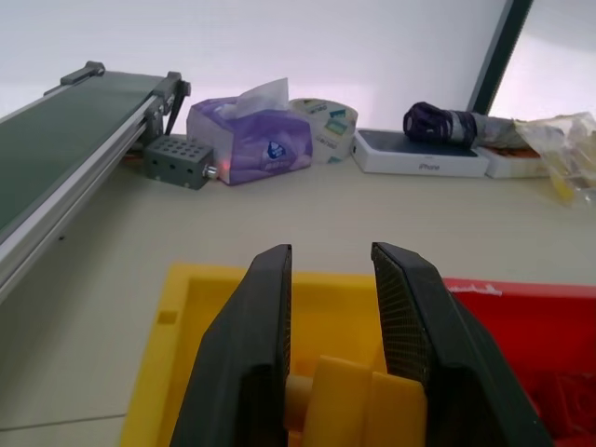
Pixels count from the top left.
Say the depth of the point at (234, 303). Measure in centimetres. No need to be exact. About 7cm.
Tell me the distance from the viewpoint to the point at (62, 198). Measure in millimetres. About 219mm.
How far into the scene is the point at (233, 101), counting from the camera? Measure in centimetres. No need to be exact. Its depth is about 41cm.
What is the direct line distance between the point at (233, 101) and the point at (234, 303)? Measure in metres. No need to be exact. Best guess: 0.38m.
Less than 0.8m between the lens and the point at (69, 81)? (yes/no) yes
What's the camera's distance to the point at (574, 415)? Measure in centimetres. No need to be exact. 19cm from the camera.
